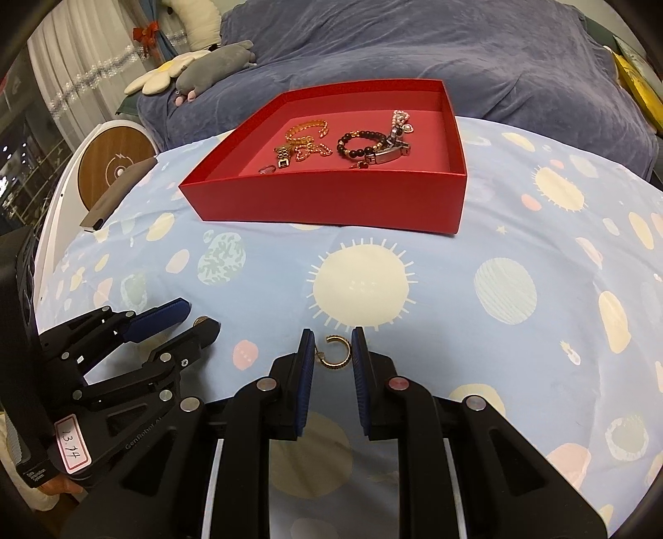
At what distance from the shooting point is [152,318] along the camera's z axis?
14.5 cm

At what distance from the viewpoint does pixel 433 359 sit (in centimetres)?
12.3

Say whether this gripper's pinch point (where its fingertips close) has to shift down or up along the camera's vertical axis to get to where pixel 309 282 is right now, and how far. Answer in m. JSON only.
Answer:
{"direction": "up", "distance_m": 0.027}

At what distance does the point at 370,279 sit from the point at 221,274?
0.116 metres

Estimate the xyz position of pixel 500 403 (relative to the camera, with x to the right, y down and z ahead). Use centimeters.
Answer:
(8.8, 7.0, 9.8)

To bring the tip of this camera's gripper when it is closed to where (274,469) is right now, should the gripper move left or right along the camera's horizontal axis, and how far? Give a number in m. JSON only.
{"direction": "left", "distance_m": 0.032}

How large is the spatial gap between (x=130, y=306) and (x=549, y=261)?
0.365m

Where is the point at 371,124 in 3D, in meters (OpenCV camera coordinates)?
(0.050, -0.184, 0.285)

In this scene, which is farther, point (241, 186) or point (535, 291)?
point (241, 186)

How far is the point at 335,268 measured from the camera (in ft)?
0.558

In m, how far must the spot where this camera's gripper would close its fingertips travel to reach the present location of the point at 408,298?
0.052

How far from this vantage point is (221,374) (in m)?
0.141

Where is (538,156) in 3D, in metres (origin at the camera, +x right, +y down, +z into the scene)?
(0.237, -0.130, 0.199)

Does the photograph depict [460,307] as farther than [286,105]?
No

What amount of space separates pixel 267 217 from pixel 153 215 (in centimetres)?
20.4

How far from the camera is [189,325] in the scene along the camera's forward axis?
0.550ft

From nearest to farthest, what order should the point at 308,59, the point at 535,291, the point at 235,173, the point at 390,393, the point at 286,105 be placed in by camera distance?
the point at 390,393
the point at 535,291
the point at 235,173
the point at 286,105
the point at 308,59

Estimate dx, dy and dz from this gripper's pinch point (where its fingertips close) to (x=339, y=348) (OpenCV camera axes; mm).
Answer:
(3, 8, 9)

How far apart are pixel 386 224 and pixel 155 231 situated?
10.59 inches

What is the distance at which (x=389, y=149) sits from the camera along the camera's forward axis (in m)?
0.221

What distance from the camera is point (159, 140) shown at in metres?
0.915

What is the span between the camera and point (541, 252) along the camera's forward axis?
139 millimetres

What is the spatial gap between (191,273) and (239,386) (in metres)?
0.113

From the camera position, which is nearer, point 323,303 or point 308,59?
point 323,303

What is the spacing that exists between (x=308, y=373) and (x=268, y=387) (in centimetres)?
2.1

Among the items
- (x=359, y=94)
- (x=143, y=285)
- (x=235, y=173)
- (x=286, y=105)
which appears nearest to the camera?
(x=143, y=285)

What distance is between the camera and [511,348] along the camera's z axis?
0.113m
